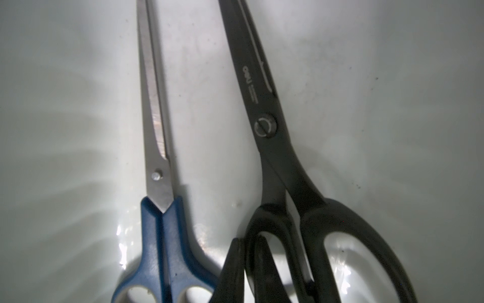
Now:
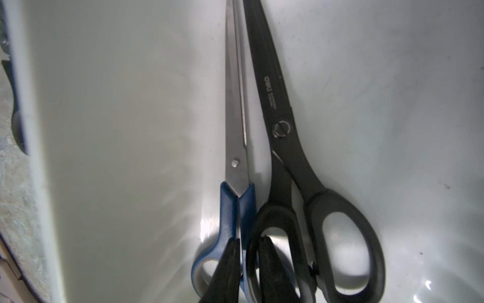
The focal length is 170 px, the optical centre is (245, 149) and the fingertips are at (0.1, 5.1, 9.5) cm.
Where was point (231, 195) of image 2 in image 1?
[154, 211]
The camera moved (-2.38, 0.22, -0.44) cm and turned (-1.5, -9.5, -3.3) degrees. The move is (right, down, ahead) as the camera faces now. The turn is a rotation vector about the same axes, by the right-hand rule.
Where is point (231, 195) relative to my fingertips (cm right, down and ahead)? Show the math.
In image 1: (154, 211)
Lens distortion: small
Without the rotation = (154, 211) rotated by (1.5, 9.5, 3.3) degrees = (185, 198)
Disparity in x = 185 - 231 = -46 px
Pixels from centre = 185 - 245 = -60 px
Depth = (focal length · move right - pixels from centre · move ahead) / disparity = (170 · (-2.38) - (-60) · (-0.44)) / (-46) = (-404.6 - 26.4) / (-46) = -431 / (-46) = 9.4 cm
Right of the camera = (x - centre x) · depth / focal length = (231 - 245) · 9.4 / 170 = -0.8 cm
Down from the camera = (y - centre y) · depth / focal length = (195 - 149) · 9.4 / 170 = 2.5 cm
From the fingertips = (right, down, depth) - fingertips = (-0.8, 2.5, 9.4) - (0.1, 5.1, 9.5) = (-0.9, -2.6, -0.1) cm
Is that point where the fingertips would close? no
